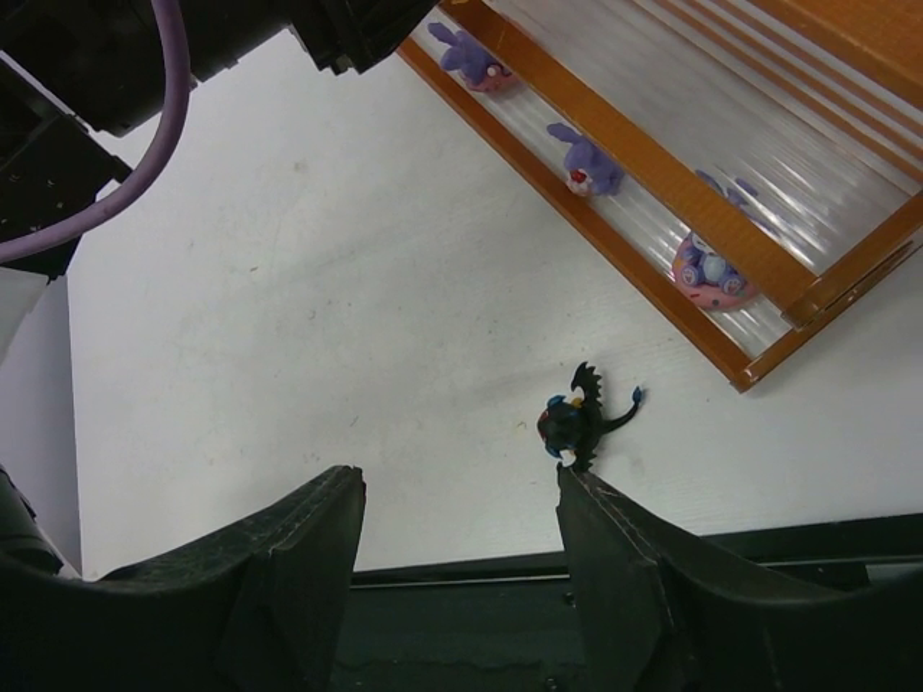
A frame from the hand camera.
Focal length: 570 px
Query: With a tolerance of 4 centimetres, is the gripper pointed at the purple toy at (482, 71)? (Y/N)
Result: N
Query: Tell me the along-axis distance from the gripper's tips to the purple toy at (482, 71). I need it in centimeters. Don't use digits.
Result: forty-two centimetres
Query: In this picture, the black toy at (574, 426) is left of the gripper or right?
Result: right
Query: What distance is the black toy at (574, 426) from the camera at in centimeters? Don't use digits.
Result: forty-two centimetres
